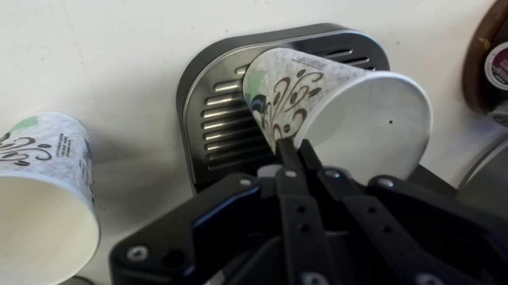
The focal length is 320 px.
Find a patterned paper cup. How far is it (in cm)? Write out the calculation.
Position in the image: (366, 141)
Opposite edges: (245, 97), (428, 139)
Size in pixels = √((428 − 245)² + (139 − 97)²) = 188 px
Actual size ≈ 12.5 cm
Depth = focal length × actual size / size in pixels = 320 × 12.5 / 188 = 21.3 cm
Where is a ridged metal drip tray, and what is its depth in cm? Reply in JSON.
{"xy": [225, 146], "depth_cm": 28.9}
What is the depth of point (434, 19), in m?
0.337
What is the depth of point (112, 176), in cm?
31.2
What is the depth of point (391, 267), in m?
0.074
